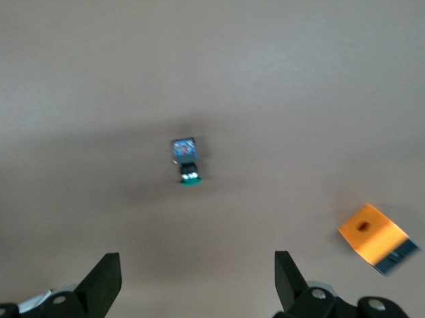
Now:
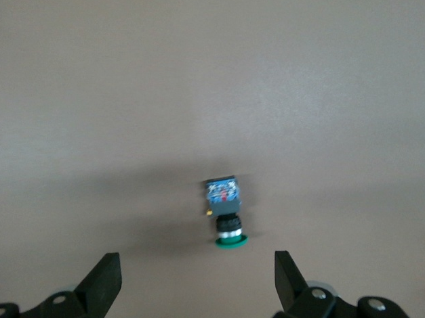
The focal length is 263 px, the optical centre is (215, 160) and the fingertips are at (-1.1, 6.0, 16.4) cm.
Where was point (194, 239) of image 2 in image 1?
[165, 179]
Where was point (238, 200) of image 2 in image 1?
[196, 154]
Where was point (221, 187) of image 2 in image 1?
[182, 145]
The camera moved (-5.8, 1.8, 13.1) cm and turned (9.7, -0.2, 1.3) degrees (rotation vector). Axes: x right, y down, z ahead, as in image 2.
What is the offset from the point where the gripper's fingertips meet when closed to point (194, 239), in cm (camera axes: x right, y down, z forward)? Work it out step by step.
In image 1: (165, 179)
Lens distortion: small
With the camera's turn undone = (165, 179) rotated by (-9.7, 0.2, -1.3) degrees = (166, 226)
Disparity in x = 166 − 194 = -28 px
Pixels from centre = 166 − 215 = -49 px
Depth = (focal length × move right − pixels from centre × move ahead) ÷ disparity = (263 × (-5.8) − (-49) × 13.1) ÷ (-28) = (-1525.4 − (-641.9)) ÷ (-28) = -883.5 ÷ (-28) = 31.6 cm
Right of the camera = (x − centre x) × depth ÷ focal length = (194 − 215) × 31.6 ÷ 263 = -2.5 cm
Down from the camera = (y − centre y) × depth ÷ focal length = (239 − 160) × 31.6 ÷ 263 = 9.5 cm
Offset = (right, down, depth) − fingertips = (-2.5, 9.5, 31.6) − (-1.1, 6.0, 16.4) = (-1.4, 3.5, 15.2) cm
Would the fingertips close on that exact spot? no
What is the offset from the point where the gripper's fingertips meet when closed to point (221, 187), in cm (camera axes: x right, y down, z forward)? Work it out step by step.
In image 1: (182, 145)
Lens distortion: small
With the camera's turn undone = (182, 145) rotated by (-9.7, 0.2, -1.3) degrees = (183, 190)
Disparity in x = 183 − 221 = -38 px
Pixels from centre = 183 − 215 = -32 px
Depth = (focal length × move right − pixels from centre × move ahead) ÷ disparity = (263 × (-5.8) − (-32) × 13.1) ÷ (-38) = (-1525.4 − (-419.2)) ÷ (-38) = -1106.2 ÷ (-38) = 29.1 cm
Right of the camera = (x − centre x) × depth ÷ focal length = (221 − 215) × 29.1 ÷ 263 = 0.7 cm
Down from the camera = (y − centre y) × depth ÷ focal length = (187 − 160) × 29.1 ÷ 263 = 3.0 cm
Offset = (right, down, depth) − fingertips = (0.7, 3.0, 29.1) − (-1.1, 6.0, 16.4) = (1.8, -3.0, 12.7) cm
Would the fingertips close on that exact spot? no
